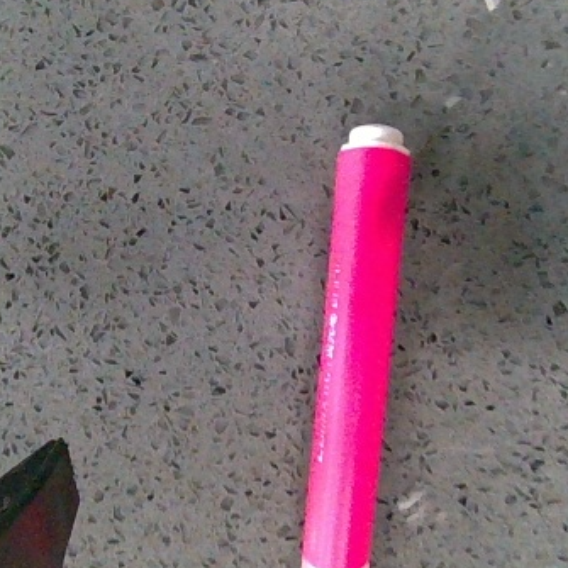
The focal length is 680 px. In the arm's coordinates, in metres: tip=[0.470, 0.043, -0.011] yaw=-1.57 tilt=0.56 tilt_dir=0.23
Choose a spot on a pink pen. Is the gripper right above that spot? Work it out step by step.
Pink pen: pixel (375, 160)
Spot straight below the gripper: (349, 423)
Error right in the image ≈ 0.005 m
Error up in the image ≈ 0.055 m
Image right, in the arm's axes = (cos(yaw), sin(yaw)) = (cos(-1.57), sin(-1.57)) = (0.001, -1.000)
Image up, in the arm's axes = (-sin(yaw), cos(yaw)) = (1.000, 0.001)
Move = error right * image right + error up * image up = 0.005 * (0.001, -1.000) + 0.055 * (1.000, 0.001) = (0.055, -0.005) m
Target = tip + move = (0.470, 0.043) + (0.055, -0.005) = (0.525, 0.038) m
Length of the move = sqrt(0.055^2 + (-0.005)^2) = 0.055 m
Lined up (within 0.02 m)? 0.055 >= 0.02, so no
